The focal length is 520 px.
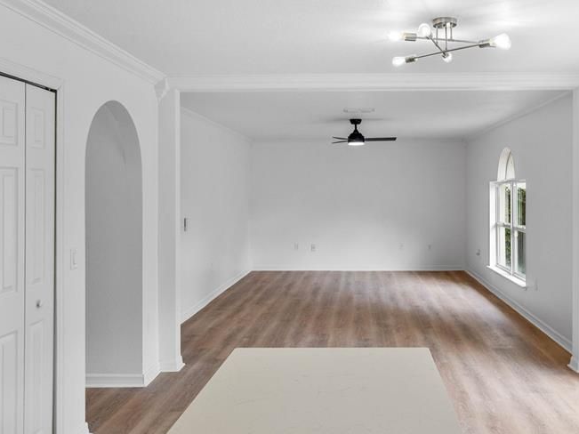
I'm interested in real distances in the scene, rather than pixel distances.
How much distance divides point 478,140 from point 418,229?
2.06 metres

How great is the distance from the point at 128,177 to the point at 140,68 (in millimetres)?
834

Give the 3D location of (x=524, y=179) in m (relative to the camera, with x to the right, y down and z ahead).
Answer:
(2.85, -0.46, 6.01)

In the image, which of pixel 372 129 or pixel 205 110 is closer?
pixel 205 110

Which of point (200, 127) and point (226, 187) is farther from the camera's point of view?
point (226, 187)

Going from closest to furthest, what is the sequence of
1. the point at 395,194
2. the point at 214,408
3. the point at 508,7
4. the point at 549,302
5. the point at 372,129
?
the point at 214,408
the point at 508,7
the point at 549,302
the point at 372,129
the point at 395,194

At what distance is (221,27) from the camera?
3087 millimetres

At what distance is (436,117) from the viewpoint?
6531 mm

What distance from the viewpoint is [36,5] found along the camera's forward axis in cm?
275

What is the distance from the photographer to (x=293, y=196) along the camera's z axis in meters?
9.81

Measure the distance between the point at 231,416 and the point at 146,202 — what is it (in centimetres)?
306

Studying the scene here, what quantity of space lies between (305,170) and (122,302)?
5.90m

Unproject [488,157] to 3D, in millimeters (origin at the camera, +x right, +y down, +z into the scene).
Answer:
(3062, -908, 7676)

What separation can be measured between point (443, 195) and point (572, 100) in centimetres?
509

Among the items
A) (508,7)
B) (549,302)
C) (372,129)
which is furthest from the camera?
(372,129)

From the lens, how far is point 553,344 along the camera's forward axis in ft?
15.9

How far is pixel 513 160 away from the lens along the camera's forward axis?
6.44 meters

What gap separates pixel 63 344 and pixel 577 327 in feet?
12.6

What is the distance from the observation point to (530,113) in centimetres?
568

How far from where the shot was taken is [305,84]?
14.2ft

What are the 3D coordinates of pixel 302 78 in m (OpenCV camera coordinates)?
(0.12, -1.14, 4.30)

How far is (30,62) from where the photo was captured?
2.86 meters

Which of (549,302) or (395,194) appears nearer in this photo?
(549,302)
